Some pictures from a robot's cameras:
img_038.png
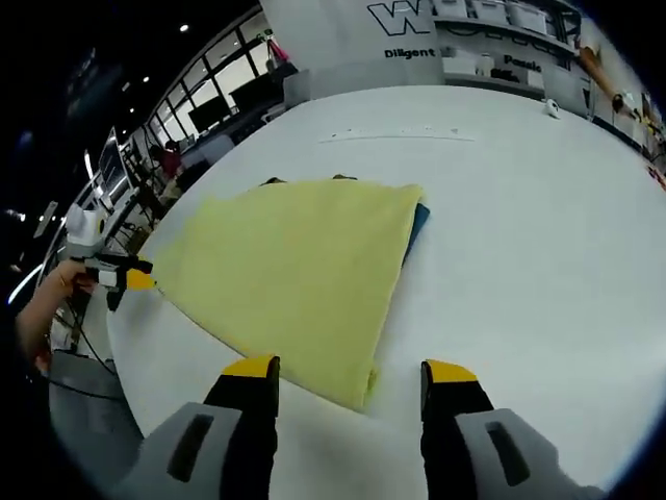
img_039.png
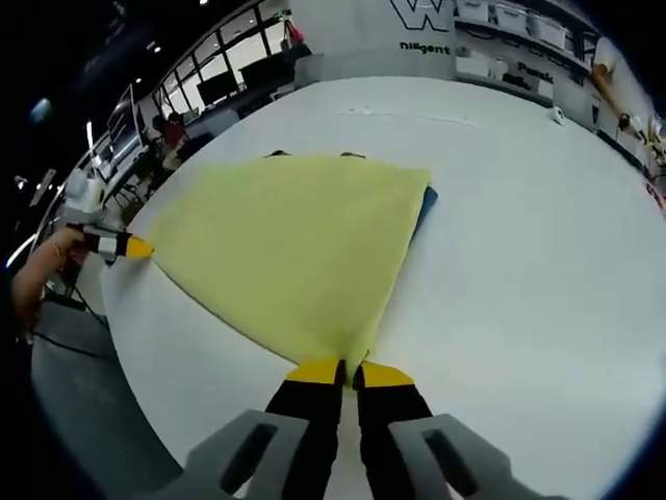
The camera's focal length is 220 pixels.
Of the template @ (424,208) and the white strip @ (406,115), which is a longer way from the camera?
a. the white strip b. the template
a. the white strip
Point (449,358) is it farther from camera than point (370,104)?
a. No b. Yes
a. No
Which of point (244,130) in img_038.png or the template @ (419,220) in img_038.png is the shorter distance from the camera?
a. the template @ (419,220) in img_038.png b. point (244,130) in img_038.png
a. the template @ (419,220) in img_038.png
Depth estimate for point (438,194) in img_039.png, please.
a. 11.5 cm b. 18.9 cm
b. 18.9 cm
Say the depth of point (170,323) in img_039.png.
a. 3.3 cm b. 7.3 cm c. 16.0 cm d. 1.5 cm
c. 16.0 cm
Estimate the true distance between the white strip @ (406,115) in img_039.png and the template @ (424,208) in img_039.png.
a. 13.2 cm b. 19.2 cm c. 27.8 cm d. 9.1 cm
c. 27.8 cm
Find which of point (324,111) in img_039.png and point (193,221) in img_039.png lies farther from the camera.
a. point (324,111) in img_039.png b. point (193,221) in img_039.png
a. point (324,111) in img_039.png
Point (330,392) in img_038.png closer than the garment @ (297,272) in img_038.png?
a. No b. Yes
b. Yes
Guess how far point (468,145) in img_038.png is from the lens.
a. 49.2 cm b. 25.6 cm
b. 25.6 cm
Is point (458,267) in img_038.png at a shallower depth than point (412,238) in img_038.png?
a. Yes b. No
a. Yes
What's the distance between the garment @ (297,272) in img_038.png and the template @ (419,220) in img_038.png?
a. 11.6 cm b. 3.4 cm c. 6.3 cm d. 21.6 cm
a. 11.6 cm
